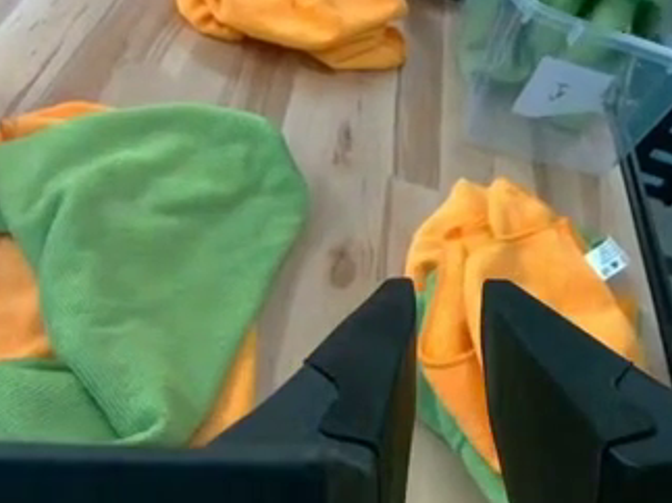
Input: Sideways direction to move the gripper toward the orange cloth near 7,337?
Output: Left.
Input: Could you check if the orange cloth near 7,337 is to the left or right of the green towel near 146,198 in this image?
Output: Left.
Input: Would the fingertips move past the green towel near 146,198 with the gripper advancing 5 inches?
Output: No.
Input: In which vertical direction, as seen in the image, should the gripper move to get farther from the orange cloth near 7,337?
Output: Up.
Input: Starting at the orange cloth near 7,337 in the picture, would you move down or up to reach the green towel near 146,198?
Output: Up.
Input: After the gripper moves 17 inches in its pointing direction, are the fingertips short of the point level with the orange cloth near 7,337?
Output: No.
